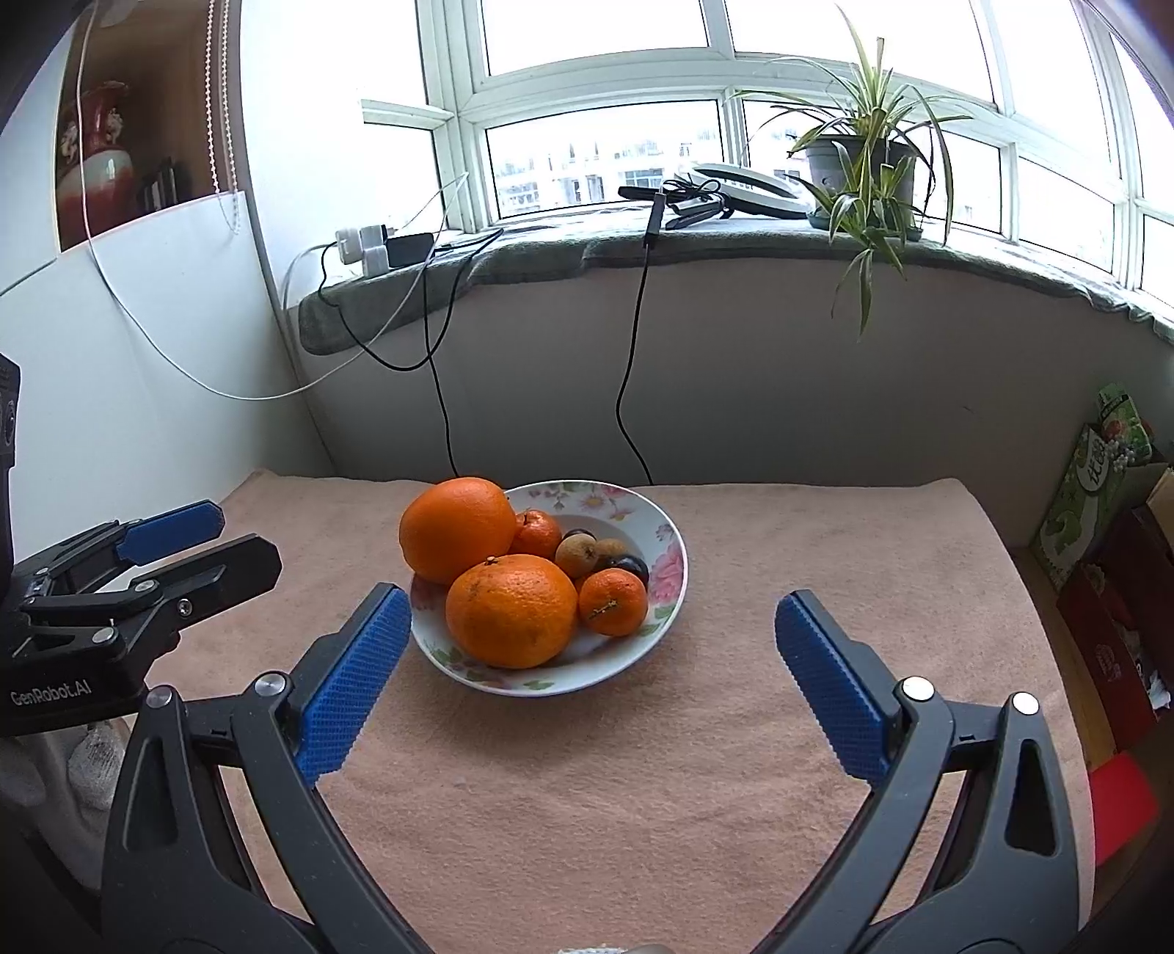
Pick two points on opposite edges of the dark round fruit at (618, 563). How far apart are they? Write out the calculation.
True size ≈ 2.9 cm
Edge pixels: (603, 558), (648, 574)
Apparent size = √((648 - 603)² + (574 - 558)²) = 48 px
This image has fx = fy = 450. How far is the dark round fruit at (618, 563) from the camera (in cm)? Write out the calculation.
Depth = focal length · true size / apparent size = 450 · 2.9 / 48 = 27.2 cm
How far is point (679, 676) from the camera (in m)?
0.229
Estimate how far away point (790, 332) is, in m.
0.416
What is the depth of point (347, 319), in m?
0.499
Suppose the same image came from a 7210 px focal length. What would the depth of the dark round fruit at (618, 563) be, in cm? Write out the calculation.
Depth = focal length · true size / apparent size = 7210 · 2.9 / 48 = 435.6 cm
